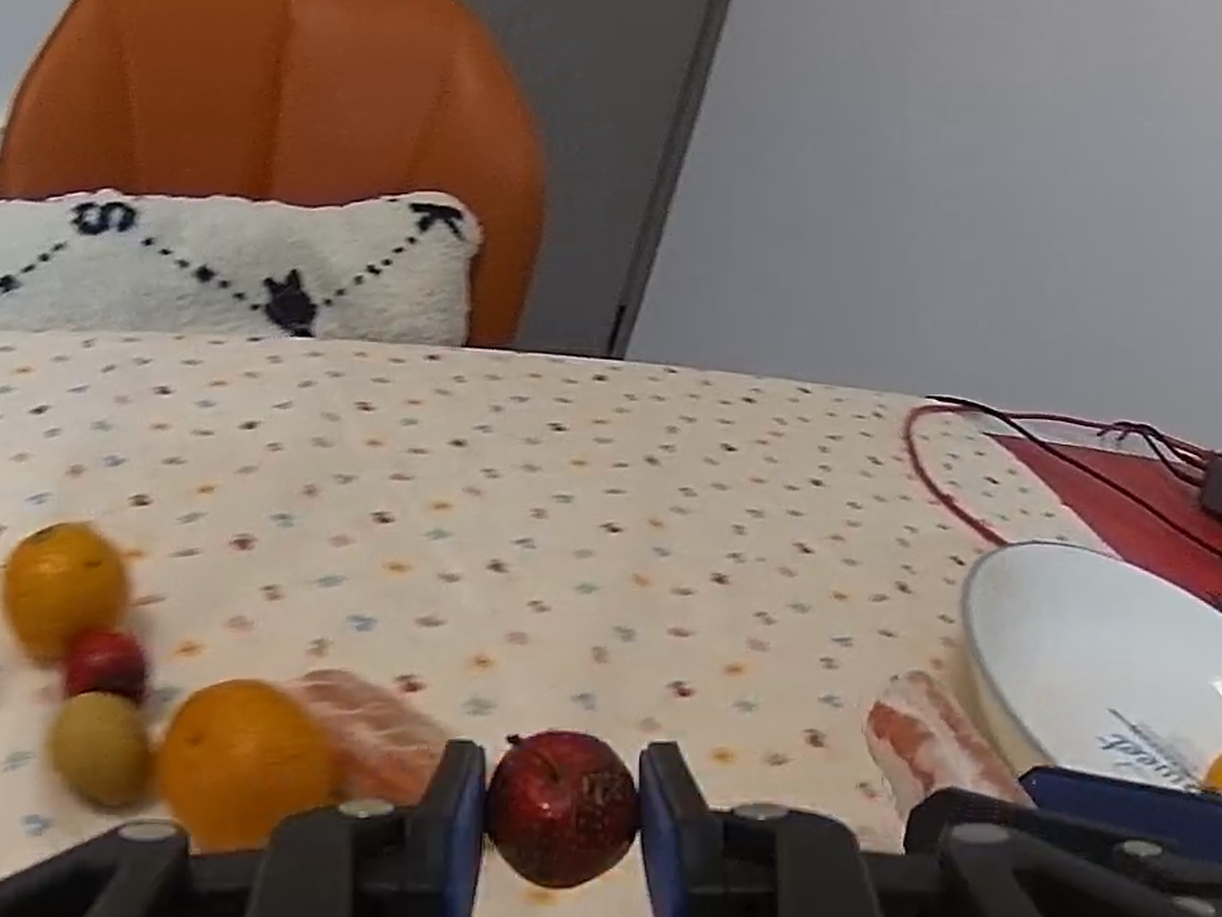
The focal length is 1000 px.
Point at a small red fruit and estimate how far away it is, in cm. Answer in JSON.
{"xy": [561, 818], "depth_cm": 13.8}
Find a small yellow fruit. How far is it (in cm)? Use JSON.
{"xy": [97, 738], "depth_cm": 21.5}
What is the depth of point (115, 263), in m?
0.66
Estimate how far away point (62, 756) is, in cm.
21.3
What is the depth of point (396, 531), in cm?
35.6
